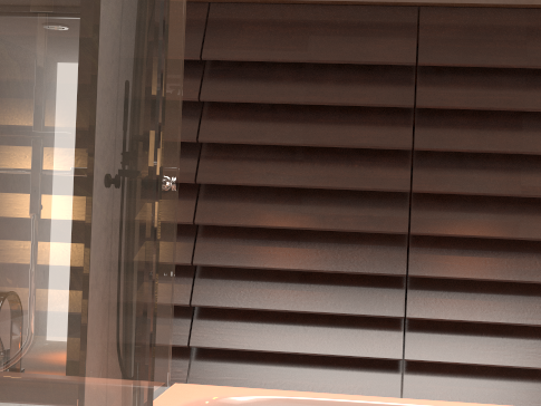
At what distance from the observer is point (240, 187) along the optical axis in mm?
4614

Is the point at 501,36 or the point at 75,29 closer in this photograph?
the point at 75,29

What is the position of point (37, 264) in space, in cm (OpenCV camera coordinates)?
(-9, 2, 37)

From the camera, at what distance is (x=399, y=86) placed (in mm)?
4482

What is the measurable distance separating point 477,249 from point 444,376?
0.59 m

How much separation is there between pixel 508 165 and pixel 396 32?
784 millimetres

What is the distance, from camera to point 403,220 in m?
4.46

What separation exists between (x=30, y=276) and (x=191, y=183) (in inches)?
169

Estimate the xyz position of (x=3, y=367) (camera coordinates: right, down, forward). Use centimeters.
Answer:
(-9, 6, 34)

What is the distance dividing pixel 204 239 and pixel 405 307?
0.99 m

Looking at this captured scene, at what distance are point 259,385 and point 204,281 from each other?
54cm

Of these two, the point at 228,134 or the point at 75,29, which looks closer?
the point at 75,29

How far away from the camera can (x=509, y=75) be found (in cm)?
446

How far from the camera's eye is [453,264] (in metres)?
4.43

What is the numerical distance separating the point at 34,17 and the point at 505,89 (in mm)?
4243

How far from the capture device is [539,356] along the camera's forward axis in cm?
438

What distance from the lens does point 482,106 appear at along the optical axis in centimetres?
439

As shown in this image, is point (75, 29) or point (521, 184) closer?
point (75, 29)

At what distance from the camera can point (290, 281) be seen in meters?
4.56

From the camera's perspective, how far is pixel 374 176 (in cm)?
447

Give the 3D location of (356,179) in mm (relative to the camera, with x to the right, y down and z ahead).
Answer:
(388, -108, 4474)
